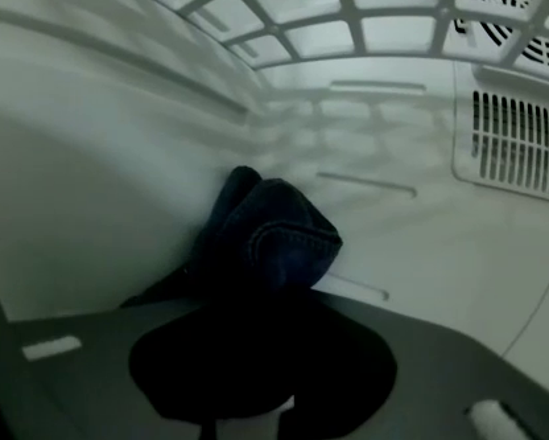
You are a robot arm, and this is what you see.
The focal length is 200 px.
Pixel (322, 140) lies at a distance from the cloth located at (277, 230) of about 0.065 metres.
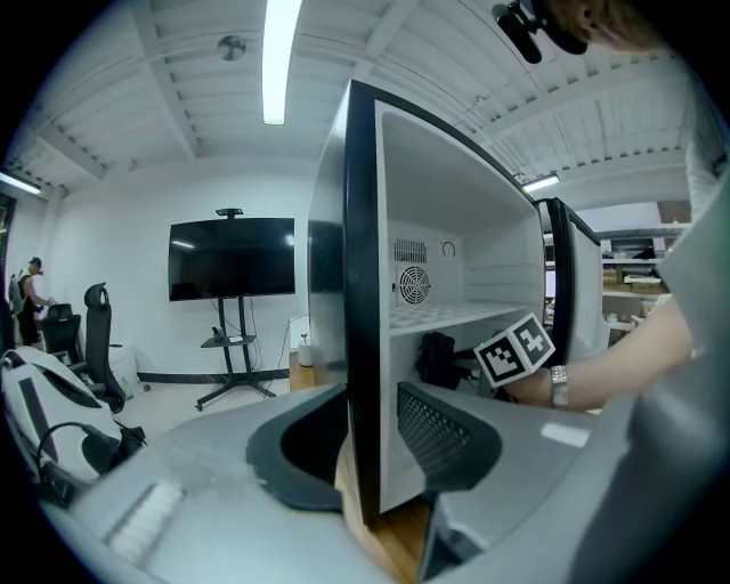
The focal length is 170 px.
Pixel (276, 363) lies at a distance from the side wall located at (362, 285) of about 2.098 metres.
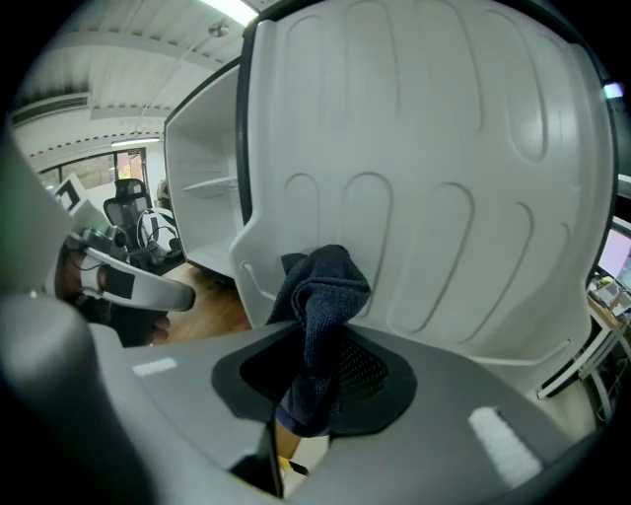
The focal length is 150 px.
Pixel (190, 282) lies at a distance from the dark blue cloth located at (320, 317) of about 0.468 metres.
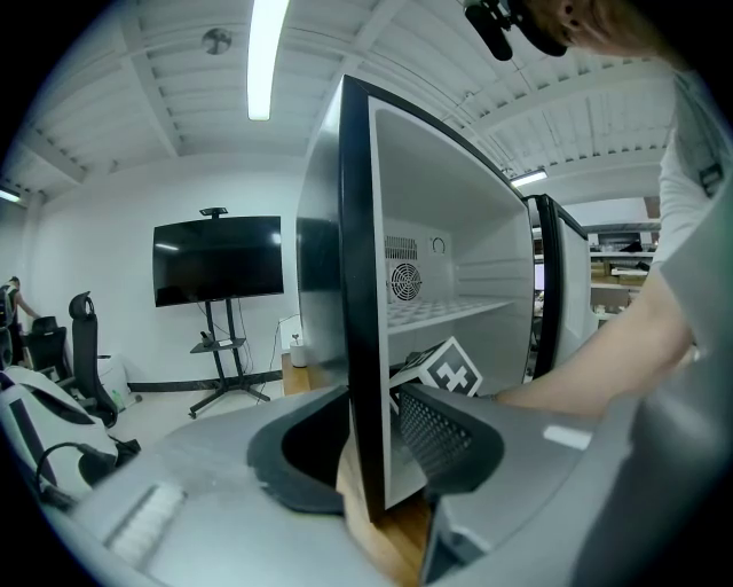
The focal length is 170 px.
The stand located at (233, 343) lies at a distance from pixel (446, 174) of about 1.822 metres.
